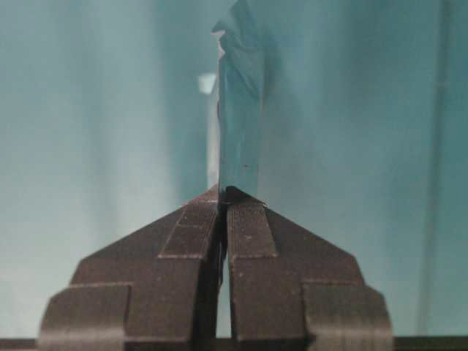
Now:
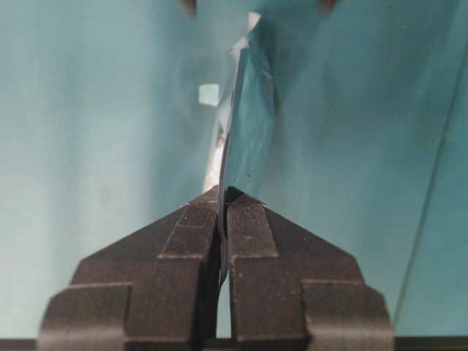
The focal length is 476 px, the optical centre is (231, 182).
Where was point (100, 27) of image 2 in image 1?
[104, 38]
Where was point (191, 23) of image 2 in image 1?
[180, 20]
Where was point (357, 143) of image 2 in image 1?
[353, 105]
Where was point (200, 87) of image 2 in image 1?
[198, 76]
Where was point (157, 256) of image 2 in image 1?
on the gripper
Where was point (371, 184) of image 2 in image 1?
[375, 143]
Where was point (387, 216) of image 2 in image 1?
[396, 173]
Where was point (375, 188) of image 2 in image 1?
[379, 146]
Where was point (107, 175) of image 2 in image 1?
[131, 169]
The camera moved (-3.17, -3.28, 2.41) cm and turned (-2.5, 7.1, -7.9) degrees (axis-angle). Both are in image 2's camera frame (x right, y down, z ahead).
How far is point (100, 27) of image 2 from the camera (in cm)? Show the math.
Match in image 1: (104, 38)
Lens distortion: small
With the camera's turn undone = (104, 38) rotated by (2.5, -7.1, 7.9) degrees = (60, -13)
Disparity in x = 60 - 100 = -40 px
Pixels from centre = 60 - 231 = -171 px
Depth = (focal length * move right - pixels from centre * move ahead) / disparity = (476 * (-3.17) - (-171) * 2.41) / (-40) = (-1508.92 - (-412.11)) / (-40) = -1096.81 / (-40) = 27.4 cm
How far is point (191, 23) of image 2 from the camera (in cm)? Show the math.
Match in image 1: (180, 20)
Lens distortion: small
With the camera's turn undone = (180, 20) rotated by (2.5, -7.1, 7.9) degrees = (143, -17)
Disparity in x = 143 - 191 = -48 px
Pixels from centre = 143 - 231 = -88 px
Depth = (focal length * move right - pixels from centre * move ahead) / disparity = (476 * (-3.17) - (-88) * 2.41) / (-48) = (-1508.92 - (-212.08)) / (-48) = -1296.84 / (-48) = 27.0 cm
